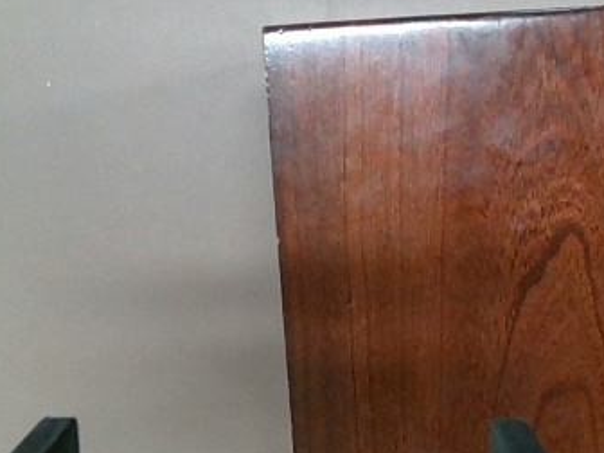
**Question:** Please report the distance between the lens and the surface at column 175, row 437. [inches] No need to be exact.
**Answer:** About 24 in

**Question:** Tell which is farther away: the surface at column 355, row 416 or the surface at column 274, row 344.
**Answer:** The surface at column 274, row 344

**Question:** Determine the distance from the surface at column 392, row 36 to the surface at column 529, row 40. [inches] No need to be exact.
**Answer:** About 3 in

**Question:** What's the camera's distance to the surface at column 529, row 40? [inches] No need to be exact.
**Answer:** About 14 in

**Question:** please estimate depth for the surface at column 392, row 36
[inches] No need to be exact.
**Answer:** About 14 in

